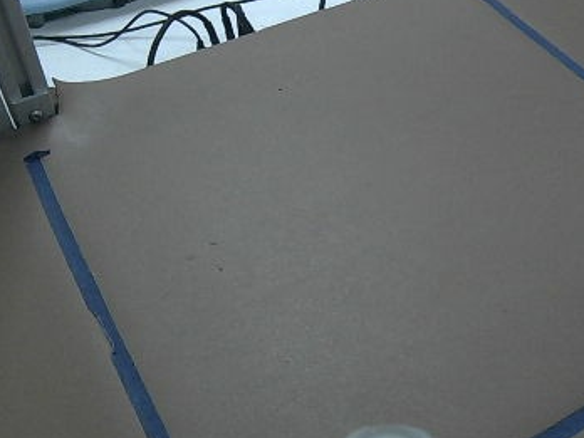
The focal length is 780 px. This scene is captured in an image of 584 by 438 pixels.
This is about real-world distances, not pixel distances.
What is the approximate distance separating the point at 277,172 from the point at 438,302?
5.83 inches

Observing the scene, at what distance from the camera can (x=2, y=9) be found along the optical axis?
50.6cm

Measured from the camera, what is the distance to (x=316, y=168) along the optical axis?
0.535 meters

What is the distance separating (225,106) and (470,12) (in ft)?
0.766

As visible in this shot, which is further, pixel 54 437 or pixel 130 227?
pixel 130 227

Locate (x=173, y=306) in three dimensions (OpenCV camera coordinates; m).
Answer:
(-0.069, 0.051, 0.461)

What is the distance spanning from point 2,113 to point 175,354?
0.230 metres

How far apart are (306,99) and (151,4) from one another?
346 mm

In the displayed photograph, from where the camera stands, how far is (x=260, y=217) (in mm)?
506

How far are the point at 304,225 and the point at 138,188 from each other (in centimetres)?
11.6

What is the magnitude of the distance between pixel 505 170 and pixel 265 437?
24.9 cm

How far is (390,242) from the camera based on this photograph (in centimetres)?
48.8

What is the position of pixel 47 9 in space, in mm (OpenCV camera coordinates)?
(-252, -217, 819)

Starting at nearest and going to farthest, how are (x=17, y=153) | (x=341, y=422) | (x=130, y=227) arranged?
(x=341, y=422)
(x=130, y=227)
(x=17, y=153)

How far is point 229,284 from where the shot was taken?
0.470 m

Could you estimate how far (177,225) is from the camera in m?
0.504

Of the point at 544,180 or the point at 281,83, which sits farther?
the point at 281,83

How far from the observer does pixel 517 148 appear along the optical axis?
0.541m

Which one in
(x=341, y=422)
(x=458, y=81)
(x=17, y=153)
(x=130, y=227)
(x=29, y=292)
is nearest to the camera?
(x=341, y=422)

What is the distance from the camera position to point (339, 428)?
1.327 feet

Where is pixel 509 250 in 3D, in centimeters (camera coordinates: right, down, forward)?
(13.5, 2.0, 48.0)

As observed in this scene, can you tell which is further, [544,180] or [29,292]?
[544,180]

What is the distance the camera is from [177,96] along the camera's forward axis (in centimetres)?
59.1
